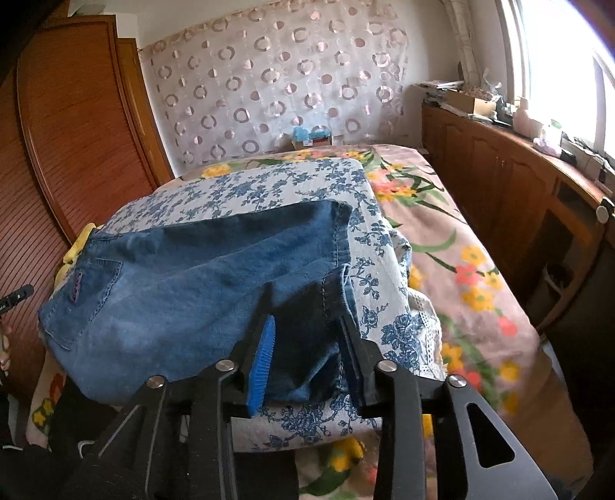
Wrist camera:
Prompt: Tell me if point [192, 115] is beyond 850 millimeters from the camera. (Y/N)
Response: Y

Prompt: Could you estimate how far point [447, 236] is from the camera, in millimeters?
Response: 618 millimeters

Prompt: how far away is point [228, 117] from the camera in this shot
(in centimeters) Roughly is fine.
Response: 174 centimeters

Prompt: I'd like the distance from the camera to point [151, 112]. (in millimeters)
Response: 1603 millimeters

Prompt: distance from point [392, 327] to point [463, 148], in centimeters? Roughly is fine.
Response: 159 centimeters

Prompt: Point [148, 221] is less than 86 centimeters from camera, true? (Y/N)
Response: Y

